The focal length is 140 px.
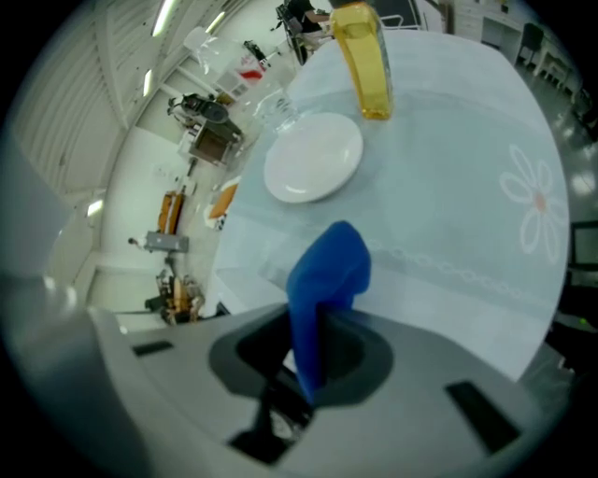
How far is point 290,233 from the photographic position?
192 millimetres

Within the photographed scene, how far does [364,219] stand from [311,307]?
0.11 metres

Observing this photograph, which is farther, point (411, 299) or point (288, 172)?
point (288, 172)

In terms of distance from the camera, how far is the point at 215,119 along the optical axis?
1672 mm

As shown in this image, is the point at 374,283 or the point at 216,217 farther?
the point at 216,217

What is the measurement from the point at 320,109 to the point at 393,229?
0.772 feet

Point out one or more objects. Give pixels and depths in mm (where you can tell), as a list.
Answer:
- white plate (314, 157): 170 mm
- cloth (327, 275): 86 mm
- yellow bottle (363, 61)

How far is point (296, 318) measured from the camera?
0.08 m

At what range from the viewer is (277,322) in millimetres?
77

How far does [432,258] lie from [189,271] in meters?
4.09

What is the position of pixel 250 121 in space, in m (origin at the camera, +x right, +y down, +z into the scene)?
(-1.148, -2.425, 2.437)

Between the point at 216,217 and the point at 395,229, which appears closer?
the point at 395,229

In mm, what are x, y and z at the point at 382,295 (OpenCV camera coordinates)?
(81, 64, 127)

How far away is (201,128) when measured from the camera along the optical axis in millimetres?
1956

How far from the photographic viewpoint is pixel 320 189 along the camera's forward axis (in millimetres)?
159

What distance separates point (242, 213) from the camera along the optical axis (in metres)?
0.26

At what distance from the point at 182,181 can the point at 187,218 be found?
1.35 m

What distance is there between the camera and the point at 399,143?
13.4cm
